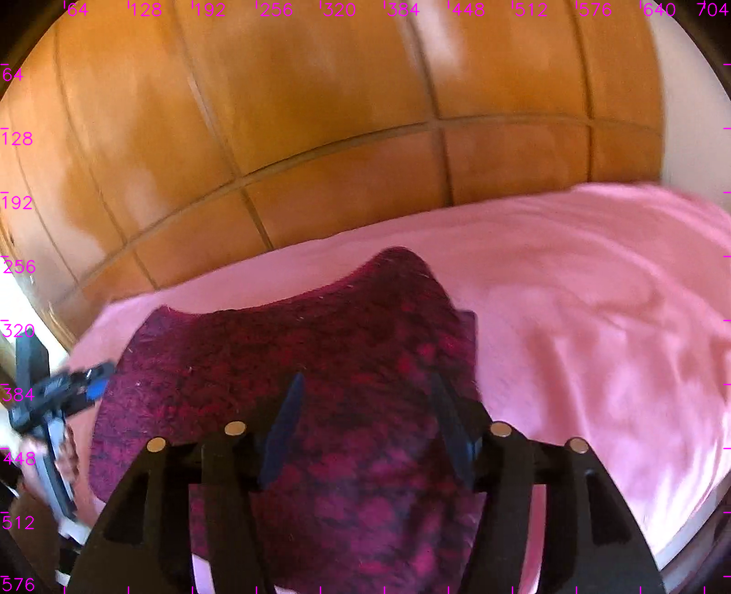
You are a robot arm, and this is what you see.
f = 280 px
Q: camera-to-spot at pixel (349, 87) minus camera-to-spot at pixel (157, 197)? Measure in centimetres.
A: -10.4 cm
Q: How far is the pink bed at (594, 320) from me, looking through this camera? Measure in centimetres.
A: 20.7 cm
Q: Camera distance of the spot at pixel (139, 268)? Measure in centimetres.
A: 56.4 cm
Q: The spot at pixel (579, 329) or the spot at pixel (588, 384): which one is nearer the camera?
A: The spot at pixel (588, 384)
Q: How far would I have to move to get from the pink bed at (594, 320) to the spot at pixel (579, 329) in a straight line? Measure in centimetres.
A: 2.3 cm
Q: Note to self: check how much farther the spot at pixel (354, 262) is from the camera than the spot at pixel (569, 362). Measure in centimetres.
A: 24.5 cm
